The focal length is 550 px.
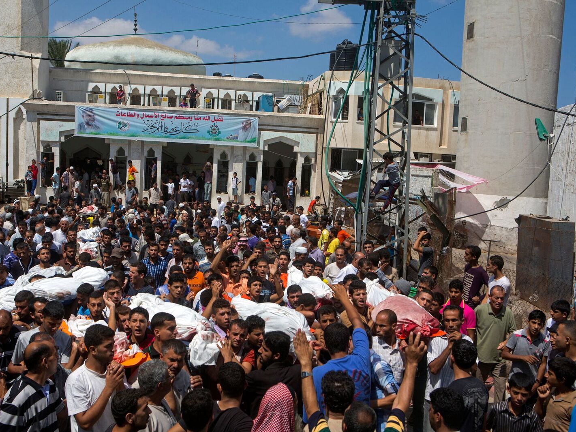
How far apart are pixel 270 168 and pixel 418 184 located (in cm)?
992

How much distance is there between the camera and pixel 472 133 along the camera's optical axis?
19259 mm

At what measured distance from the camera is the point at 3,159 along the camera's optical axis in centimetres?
2254

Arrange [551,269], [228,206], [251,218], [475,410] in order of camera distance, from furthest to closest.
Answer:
1. [228,206]
2. [251,218]
3. [551,269]
4. [475,410]

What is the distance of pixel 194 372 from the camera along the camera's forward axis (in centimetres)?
441

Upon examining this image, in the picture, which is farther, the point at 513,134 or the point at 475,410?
the point at 513,134

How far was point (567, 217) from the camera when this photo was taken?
1445 cm

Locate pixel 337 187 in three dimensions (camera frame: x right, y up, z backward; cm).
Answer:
(200, 118, -2236)

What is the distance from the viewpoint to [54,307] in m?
4.64

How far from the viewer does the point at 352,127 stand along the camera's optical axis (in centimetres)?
2327

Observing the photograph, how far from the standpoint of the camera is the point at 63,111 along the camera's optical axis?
73.9 feet

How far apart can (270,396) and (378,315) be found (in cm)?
127

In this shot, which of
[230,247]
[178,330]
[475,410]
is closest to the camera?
[475,410]

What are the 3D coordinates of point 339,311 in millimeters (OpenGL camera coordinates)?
(572, -1067, -6183)

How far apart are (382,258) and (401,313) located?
3.63 m

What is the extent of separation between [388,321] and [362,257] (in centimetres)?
305

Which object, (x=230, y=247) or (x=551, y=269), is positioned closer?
(x=230, y=247)

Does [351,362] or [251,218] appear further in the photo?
[251,218]

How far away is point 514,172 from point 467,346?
16.0m

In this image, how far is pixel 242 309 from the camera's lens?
17.6ft

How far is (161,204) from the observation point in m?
19.0

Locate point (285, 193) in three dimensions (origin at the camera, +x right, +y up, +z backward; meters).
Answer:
(-0.09, 0.96, -23.91)

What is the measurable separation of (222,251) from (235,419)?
12.9 ft
